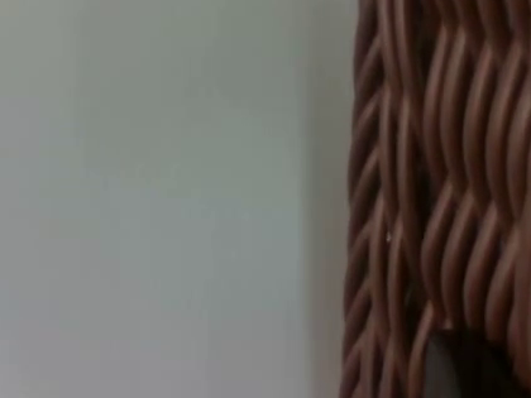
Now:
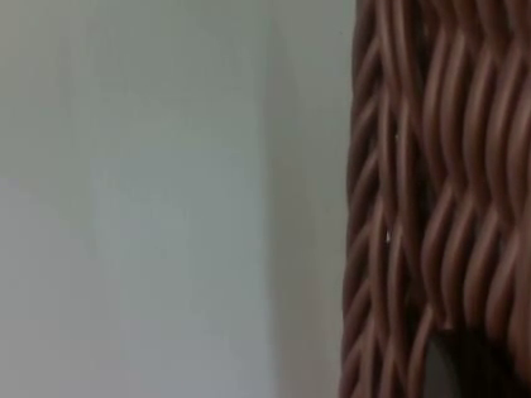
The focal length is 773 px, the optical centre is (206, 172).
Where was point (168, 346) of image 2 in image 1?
[181, 83]
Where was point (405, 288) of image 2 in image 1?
moved
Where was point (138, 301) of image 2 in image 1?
[152, 26]
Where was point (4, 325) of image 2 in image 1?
[13, 15]
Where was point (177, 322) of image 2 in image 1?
[192, 60]
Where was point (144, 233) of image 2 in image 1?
out of view
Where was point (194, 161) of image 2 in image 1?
out of view
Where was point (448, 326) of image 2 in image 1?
on the gripper
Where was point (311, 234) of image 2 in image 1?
out of view
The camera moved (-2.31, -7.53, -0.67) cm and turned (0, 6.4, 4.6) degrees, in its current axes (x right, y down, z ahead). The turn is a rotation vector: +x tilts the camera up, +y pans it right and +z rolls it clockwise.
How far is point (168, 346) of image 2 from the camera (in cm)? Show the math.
Match in image 1: (181, 83)
Lens distortion: small
With the camera's turn undone = (181, 83) rotated by (0, -6.4, -4.6) degrees = (87, 88)
Disparity in y = 88 - 346 = -258 px
Pixels from centre = 88 - 172 = -84 px
Depth = (focal length * move down - pixels from centre * move ahead) / disparity = (773 * (-7.53) - (-84) * (-0.67)) / (-258) = (-5820.69 - 56.28) / (-258) = -5876.97 / (-258) = 22.8 cm
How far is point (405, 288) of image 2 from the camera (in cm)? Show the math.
Match in image 1: it moved, so can't triangulate
Depth by eye ~ 13.4 cm
